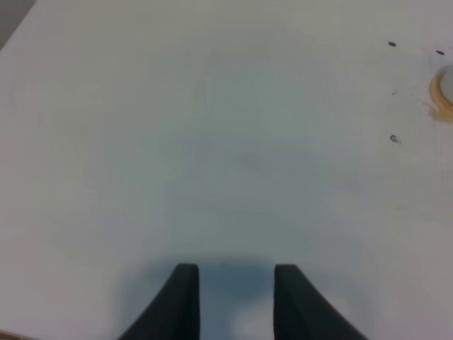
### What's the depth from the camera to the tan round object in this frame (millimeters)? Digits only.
449

